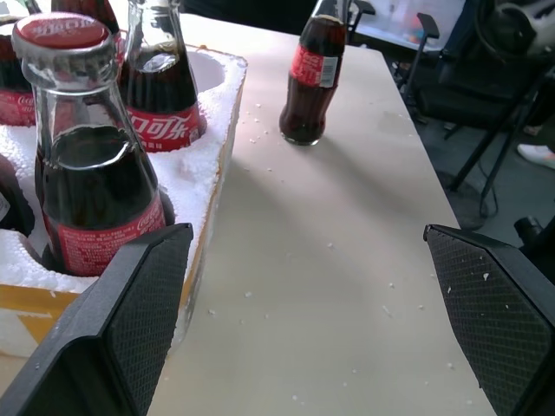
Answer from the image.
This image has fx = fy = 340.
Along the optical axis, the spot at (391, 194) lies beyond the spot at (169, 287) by 28.4 cm.
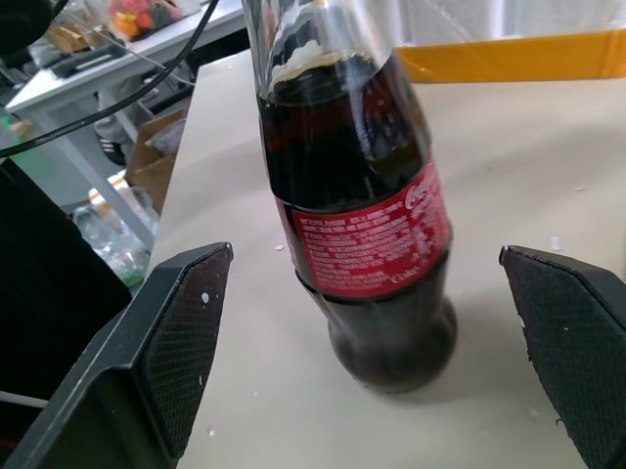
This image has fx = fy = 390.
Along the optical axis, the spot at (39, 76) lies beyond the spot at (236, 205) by 79.8 cm.
